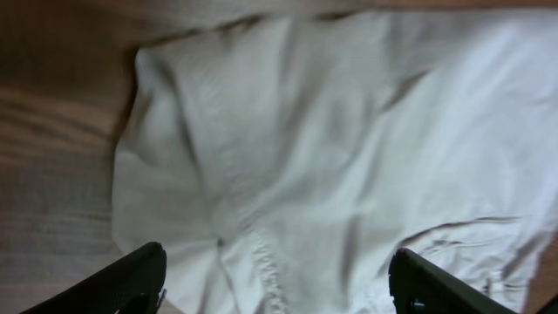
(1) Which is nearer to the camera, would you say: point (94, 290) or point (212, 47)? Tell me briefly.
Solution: Point (94, 290), it seems.
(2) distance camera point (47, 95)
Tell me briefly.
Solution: Somewhere near 11.7 cm.
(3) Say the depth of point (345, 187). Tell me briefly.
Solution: Maybe 19.9 cm.
